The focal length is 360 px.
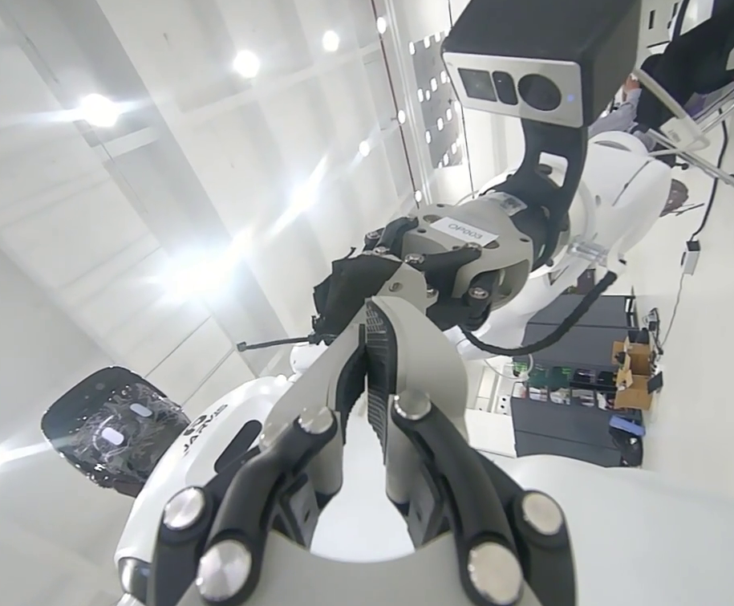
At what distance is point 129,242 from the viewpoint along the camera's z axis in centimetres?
357.2

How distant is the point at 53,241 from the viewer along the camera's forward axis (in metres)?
3.110

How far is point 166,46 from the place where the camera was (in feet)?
12.622

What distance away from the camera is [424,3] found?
19.505 ft

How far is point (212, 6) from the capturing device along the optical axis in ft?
13.672

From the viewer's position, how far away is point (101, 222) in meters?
3.384

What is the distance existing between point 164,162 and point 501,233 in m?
4.559

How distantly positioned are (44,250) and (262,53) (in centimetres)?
347.2

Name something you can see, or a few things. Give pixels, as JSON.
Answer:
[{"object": "black zip tie", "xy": [271, 343]}]

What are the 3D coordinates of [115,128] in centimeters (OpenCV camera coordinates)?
(-251.2, -172.0, 362.7)

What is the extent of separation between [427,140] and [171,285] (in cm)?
532.7

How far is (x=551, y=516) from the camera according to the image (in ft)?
0.214

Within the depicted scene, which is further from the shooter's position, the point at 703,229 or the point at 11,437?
the point at 11,437

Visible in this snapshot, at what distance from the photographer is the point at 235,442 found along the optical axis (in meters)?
0.404

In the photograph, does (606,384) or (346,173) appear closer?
(606,384)

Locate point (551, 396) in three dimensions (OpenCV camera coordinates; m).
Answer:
(2.253, 1.152, 4.320)

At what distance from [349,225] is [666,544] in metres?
6.104

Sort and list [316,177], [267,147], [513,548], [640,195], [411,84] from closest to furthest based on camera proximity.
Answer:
[513,548]
[640,195]
[267,147]
[316,177]
[411,84]
